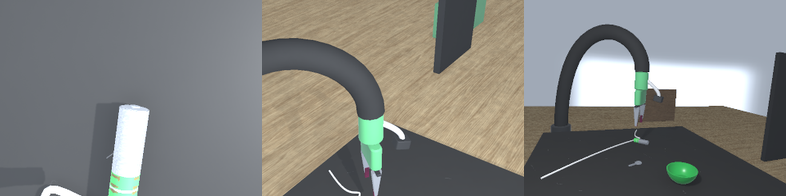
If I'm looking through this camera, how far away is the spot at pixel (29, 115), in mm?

197

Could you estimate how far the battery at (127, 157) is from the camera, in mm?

178

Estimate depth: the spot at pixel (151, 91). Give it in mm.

190

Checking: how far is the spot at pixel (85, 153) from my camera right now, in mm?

198

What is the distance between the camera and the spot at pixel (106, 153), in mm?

197

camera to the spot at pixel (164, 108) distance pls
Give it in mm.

191

